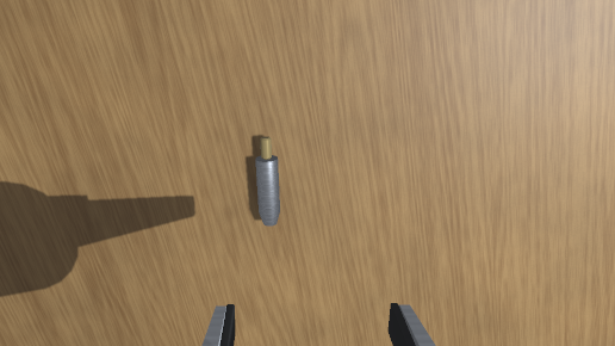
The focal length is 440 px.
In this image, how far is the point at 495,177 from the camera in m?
0.234

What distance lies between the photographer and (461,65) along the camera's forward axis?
213 mm

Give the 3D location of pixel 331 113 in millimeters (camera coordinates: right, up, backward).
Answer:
(12, 29, -219)

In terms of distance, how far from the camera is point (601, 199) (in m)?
0.240

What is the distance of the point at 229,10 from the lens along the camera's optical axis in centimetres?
20.0

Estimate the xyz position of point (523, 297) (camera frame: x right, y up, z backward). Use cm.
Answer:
(12.5, -7.2, -26.1)

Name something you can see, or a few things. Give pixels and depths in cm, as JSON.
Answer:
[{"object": "plug", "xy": [267, 184], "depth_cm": 21.9}]

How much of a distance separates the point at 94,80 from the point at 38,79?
0.028 meters

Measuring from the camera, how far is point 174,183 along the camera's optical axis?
0.751ft

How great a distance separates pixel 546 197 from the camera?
23.9cm

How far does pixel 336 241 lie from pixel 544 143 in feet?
0.384

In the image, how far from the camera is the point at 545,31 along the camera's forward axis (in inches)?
8.22

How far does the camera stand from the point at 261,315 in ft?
0.853

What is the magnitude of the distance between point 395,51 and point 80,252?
0.663 feet

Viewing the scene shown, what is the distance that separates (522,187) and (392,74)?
0.093 m
